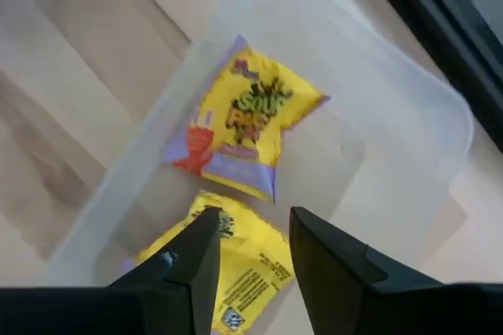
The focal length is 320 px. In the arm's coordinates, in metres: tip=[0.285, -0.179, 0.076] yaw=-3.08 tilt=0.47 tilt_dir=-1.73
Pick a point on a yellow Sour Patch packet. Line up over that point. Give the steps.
Yellow Sour Patch packet: at (258, 99)
Where the gripper would land: (239, 216)
Gap right in the image ≈ 0.009 m
Gap up in the image ≈ 0.062 m
Image right, in the arm's axes = (cos(yaw), sin(yaw)) = (cos(-3.08), sin(-3.08)) = (-0.998, -0.062)
Image up, in the arm's axes = (-sin(yaw), cos(yaw)) = (0.062, -0.998)
Move = gap right · image right + gap up · image up = 0.009 · (-0.998, -0.062) + 0.062 · (0.062, -0.998) = (-0.005, -0.062) m
Goal = tip + move = (0.285, -0.179) + (-0.005, -0.062) = (0.280, -0.241) m
Length of the move = √((-0.005)² + (-0.062)²) = 0.062 m
Lined up to begin with (within 0.02 m)? 0.062 ≥ 0.02, so no
